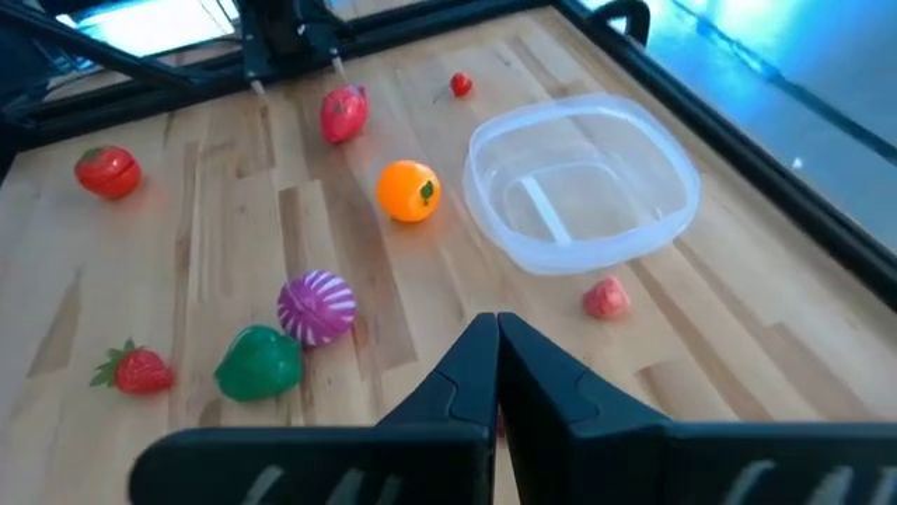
Query: Which way would you flick the strawberry at (135, 371), right or left from the camera's view, to shrink its gap to the tupperware?
Result: right
Query: Viewing the camera frame correctly, on which side of the gripper is the small pink wrinkled fruit at (606, 300), right or left?
Result: right
Query: If the photo were a map with north at the top, would the tupperware be north of the strawberry at (135, 371)?
Result: yes
Query: If some code reports x(the strawberry at (135, 371)) > x(the tupperware) for this photo, which way across the image, left or right, does its x-axis run?
Result: left
Query: If the red tomato at (344, 105) stays put and the small pink wrinkled fruit at (606, 300) is nudged sideways toward it, is the small pink wrinkled fruit at (606, 300) nudged left or right?
Result: left
